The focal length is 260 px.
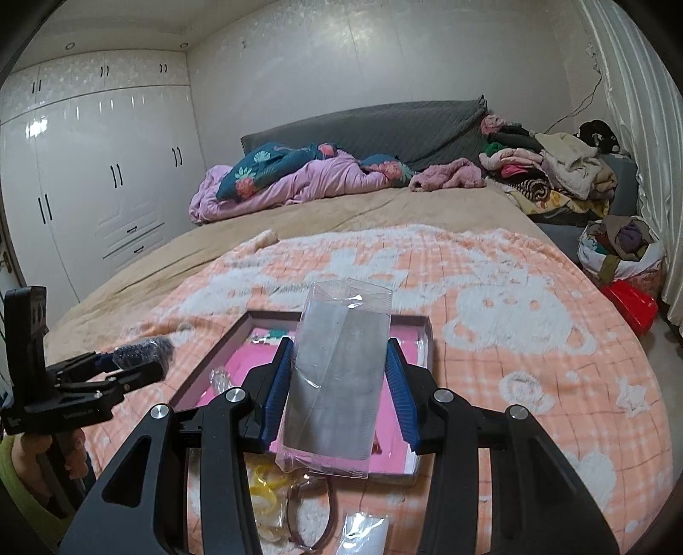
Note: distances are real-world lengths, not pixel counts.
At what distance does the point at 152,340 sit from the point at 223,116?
2926mm

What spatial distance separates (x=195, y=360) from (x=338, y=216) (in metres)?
0.834

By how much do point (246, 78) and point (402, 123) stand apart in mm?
1673

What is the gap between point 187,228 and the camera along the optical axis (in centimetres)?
243.7

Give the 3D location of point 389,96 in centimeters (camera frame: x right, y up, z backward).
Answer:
(41.4, 151.4, -173.6)

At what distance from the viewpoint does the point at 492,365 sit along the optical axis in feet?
0.924

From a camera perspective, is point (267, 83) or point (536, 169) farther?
point (267, 83)

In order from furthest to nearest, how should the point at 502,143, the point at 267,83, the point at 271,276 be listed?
the point at 267,83 → the point at 502,143 → the point at 271,276

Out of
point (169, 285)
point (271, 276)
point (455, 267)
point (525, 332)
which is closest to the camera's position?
point (525, 332)

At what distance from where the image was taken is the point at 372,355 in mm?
110

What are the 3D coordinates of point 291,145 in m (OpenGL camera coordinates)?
(-0.414, 1.174, -2.035)

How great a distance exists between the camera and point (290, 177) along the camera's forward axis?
4.899ft

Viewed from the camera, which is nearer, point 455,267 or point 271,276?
point 455,267

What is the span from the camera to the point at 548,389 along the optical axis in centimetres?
21.9

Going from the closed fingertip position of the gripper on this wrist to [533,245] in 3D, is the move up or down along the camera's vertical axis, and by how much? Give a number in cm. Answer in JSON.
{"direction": "up", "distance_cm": 12.4}

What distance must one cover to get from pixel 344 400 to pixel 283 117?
101.98 inches

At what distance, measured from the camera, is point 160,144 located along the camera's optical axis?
1.943 meters

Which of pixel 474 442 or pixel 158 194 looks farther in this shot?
pixel 158 194

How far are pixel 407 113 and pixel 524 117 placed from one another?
3.241 ft

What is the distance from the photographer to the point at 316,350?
0.368 ft

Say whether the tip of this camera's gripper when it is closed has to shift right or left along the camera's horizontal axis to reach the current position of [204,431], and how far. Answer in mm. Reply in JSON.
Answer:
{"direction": "left", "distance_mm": 38}

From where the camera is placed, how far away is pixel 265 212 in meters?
1.504

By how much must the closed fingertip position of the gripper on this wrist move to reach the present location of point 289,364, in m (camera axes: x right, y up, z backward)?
(-0.022, 0.000, 0.022)

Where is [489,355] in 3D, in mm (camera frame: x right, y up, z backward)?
(200, -100, -298)

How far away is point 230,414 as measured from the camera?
0.065 m

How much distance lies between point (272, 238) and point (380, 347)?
826 mm

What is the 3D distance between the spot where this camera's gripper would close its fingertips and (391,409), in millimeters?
184
